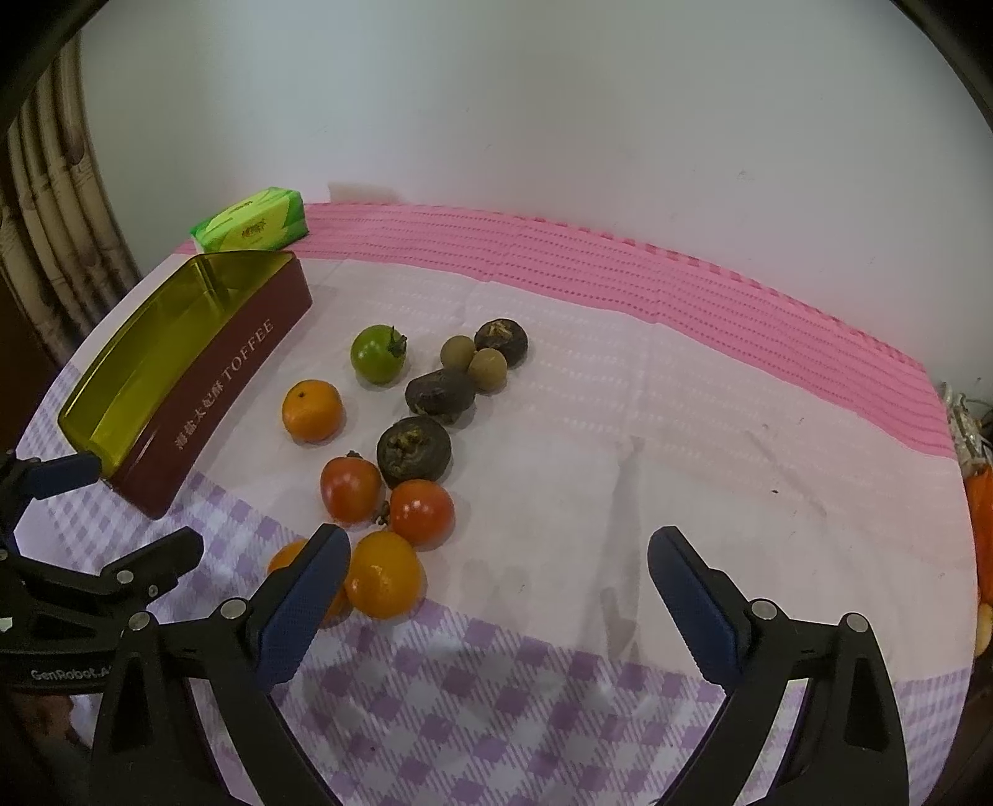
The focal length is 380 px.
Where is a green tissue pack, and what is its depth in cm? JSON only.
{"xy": [252, 221], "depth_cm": 32.1}
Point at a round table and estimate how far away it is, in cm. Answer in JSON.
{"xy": [714, 434], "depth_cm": 22.8}
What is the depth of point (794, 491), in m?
0.201
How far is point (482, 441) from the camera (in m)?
0.222
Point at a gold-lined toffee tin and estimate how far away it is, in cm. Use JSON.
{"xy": [205, 397], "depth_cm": 20.5}
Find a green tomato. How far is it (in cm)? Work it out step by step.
Location: (377, 355)
Edges: (378, 324), (378, 386)
Apparent size = 386 - 324 = 62 px
Actual size ≈ 4.0 cm
Depth = focal length · actual size / apparent size = 380 · 4.0 / 62 = 24.5 cm
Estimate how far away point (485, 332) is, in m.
0.251
